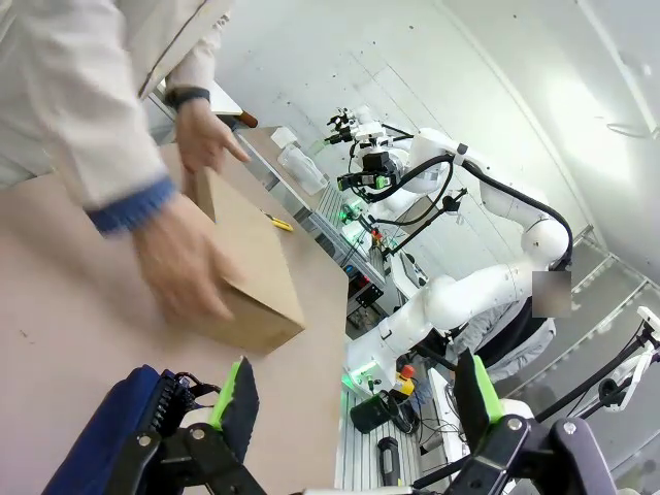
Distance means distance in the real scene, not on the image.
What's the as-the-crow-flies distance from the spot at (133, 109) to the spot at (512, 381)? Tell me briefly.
Somewhere around 348.0 cm.

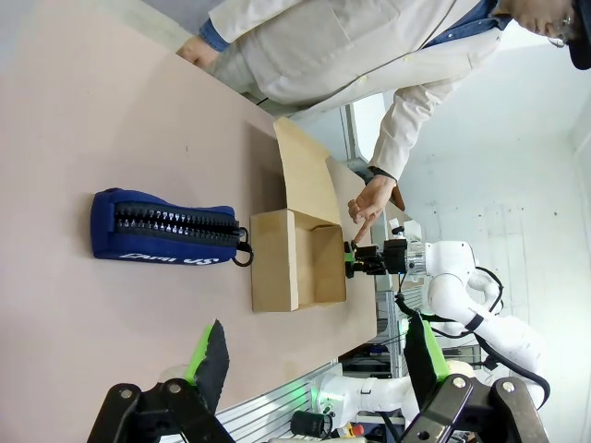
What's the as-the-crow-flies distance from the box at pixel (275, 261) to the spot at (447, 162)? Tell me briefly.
Somewhere around 313.3 cm.

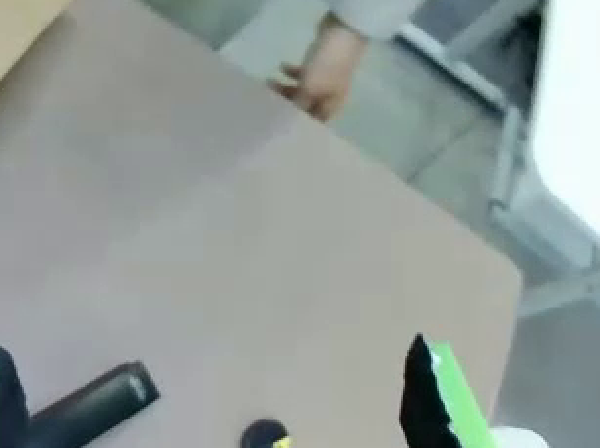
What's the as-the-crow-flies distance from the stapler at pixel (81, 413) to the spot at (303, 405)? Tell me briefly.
Somewhere around 18.1 cm.

